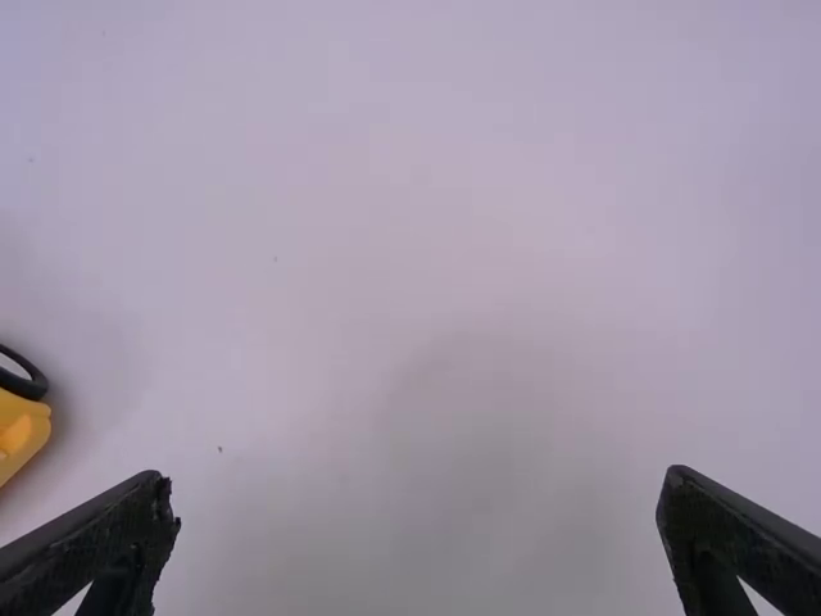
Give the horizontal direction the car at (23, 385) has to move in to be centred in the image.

Right.

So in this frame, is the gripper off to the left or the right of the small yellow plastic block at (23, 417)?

Right.

